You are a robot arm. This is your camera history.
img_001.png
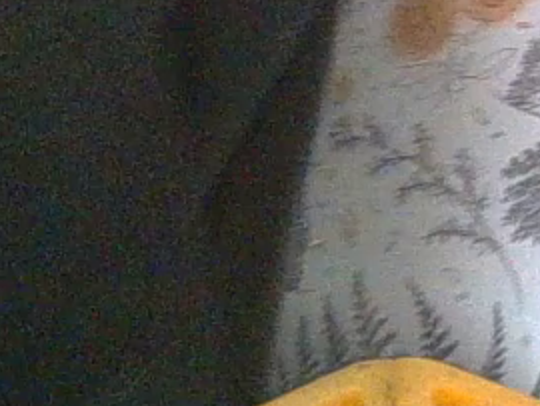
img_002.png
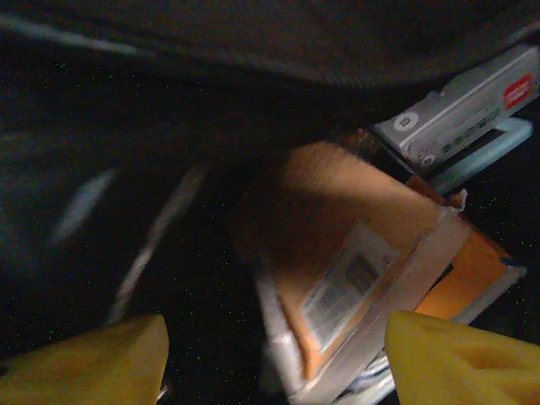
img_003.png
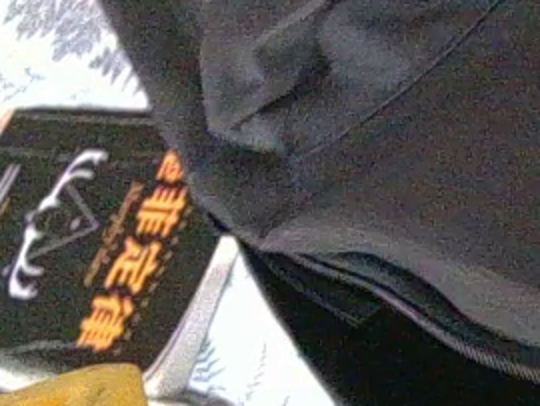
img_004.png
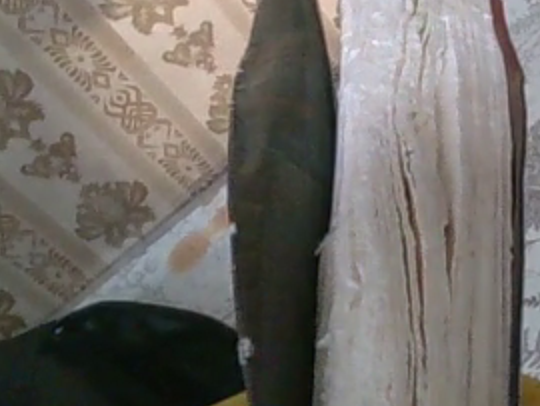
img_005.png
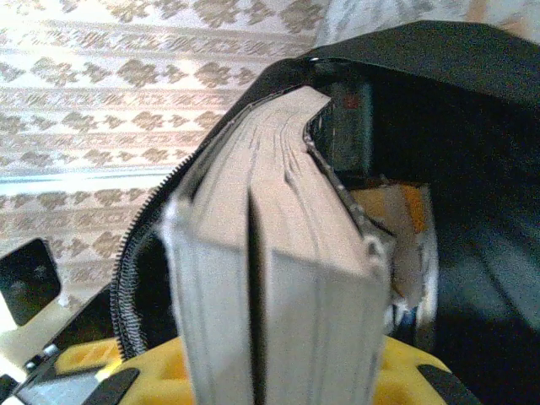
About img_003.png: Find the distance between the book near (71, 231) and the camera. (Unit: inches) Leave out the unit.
17.5
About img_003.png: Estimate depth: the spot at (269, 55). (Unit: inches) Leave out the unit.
9.0
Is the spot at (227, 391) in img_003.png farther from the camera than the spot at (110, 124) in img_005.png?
No
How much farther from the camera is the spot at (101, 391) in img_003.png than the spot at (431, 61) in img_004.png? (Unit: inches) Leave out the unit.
0.8
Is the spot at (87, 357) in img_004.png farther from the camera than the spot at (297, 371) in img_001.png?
Yes
